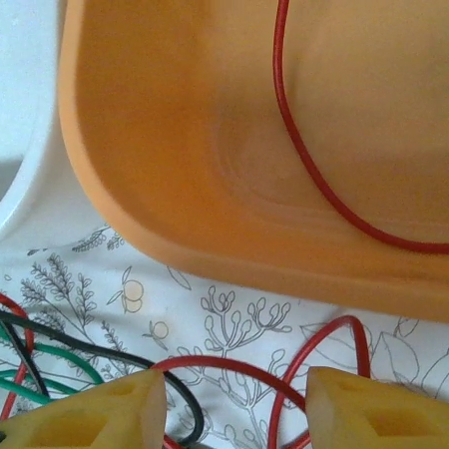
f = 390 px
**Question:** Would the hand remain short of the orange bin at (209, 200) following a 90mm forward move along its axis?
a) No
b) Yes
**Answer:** a

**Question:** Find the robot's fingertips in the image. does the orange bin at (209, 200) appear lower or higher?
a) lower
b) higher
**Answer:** b

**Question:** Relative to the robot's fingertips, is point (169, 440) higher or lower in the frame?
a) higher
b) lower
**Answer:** b

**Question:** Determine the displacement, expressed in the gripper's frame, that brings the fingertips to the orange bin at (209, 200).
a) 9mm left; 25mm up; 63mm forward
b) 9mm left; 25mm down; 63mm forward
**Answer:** a

